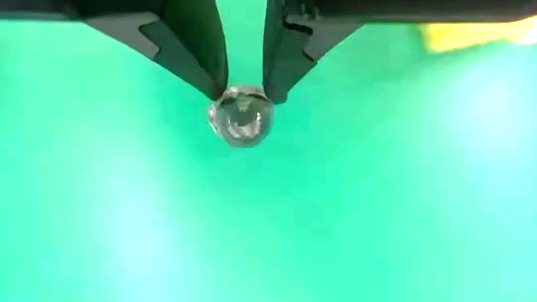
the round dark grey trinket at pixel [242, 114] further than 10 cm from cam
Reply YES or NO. YES
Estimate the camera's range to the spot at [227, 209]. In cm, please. 14.7
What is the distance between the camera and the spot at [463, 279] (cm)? 17.0
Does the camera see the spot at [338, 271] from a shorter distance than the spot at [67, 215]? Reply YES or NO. NO
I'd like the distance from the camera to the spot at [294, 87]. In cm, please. 15.3
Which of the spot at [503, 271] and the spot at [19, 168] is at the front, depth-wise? spot at [19, 168]
